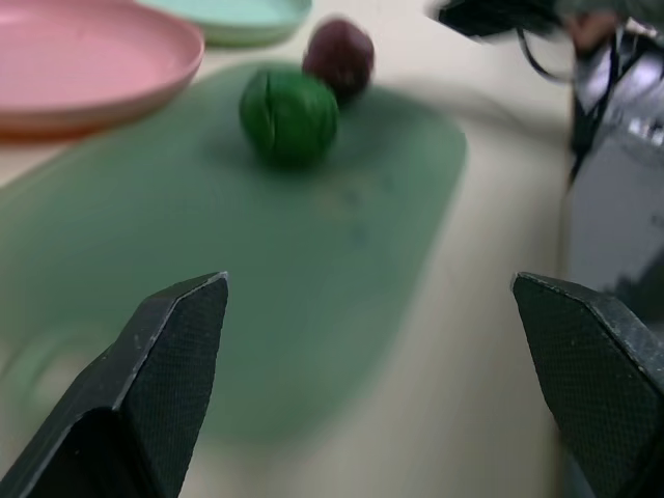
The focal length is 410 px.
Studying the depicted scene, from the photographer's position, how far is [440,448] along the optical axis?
0.513ft

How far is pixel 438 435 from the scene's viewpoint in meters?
0.160

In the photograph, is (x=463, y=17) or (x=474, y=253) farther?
(x=474, y=253)

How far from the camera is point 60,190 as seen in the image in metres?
0.213

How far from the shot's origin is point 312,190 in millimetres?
246

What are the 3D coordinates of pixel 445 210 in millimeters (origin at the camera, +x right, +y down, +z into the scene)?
(71, -25, 259)

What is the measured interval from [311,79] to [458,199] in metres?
0.120

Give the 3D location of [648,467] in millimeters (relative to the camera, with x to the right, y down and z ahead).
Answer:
(47, 33, 61)

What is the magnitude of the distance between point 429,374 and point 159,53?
12.39 inches

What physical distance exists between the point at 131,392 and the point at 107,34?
376 millimetres

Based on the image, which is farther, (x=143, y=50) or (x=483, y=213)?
(x=143, y=50)

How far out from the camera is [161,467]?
6.3 cm

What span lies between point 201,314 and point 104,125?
0.728ft

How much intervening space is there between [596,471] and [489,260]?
0.177m

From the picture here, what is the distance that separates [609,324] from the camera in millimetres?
67

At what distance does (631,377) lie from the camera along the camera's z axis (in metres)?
0.061

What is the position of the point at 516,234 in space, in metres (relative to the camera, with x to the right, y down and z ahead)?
(0.115, -0.010, 0.256)

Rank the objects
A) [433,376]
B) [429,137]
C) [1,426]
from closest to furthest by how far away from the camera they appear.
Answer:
1. [1,426]
2. [433,376]
3. [429,137]

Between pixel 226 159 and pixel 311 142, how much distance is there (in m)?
0.055

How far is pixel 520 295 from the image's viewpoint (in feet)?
0.323

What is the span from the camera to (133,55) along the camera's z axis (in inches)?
12.67

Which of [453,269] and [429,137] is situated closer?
[453,269]

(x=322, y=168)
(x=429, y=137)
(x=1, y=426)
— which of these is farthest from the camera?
(x=429, y=137)
